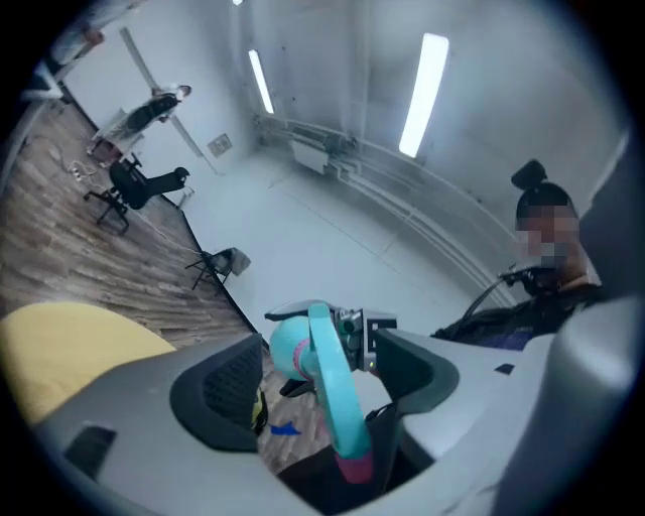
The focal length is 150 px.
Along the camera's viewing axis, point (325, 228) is 2.83 metres out.
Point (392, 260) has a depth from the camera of 2.48 metres.
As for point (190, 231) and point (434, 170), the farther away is point (190, 231).
